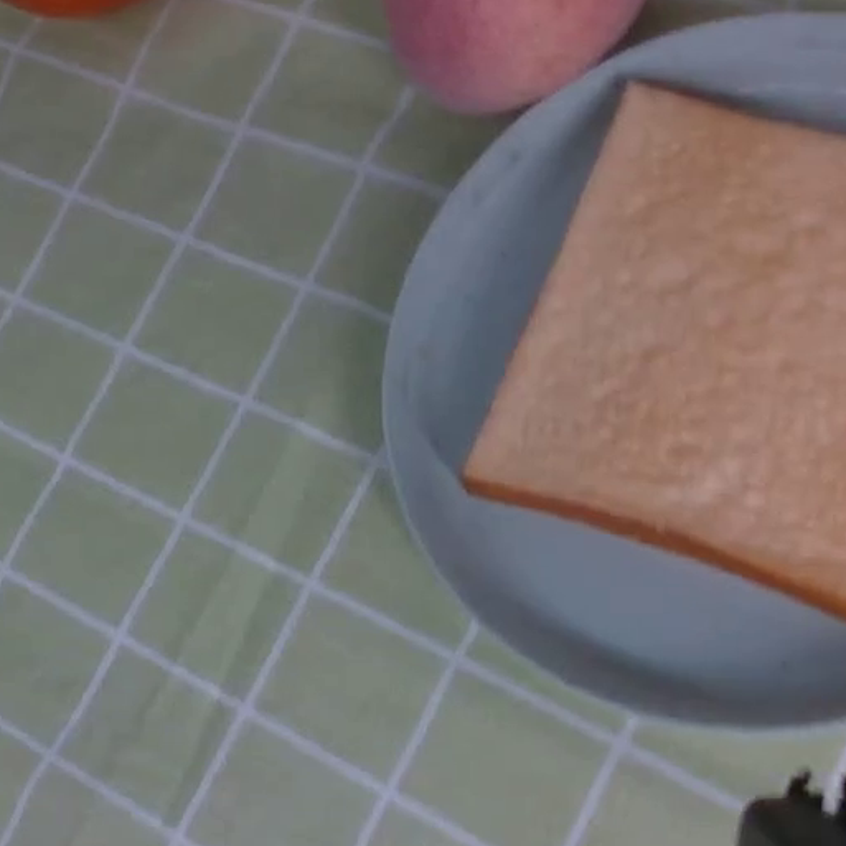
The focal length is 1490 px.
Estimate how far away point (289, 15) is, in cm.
49.1
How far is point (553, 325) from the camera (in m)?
0.38
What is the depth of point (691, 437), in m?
0.36
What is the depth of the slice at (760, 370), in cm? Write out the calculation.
Actual size: about 11.1 cm
Endpoints: (696, 556), (842, 135)
Size in pixels = sqrt((842 - 696)^2 + (556 - 135)^2) = 446 px
Distance from the camera = focal length * actual size / size in pixels = 1490 * 11.1 / 446 = 37.1 cm
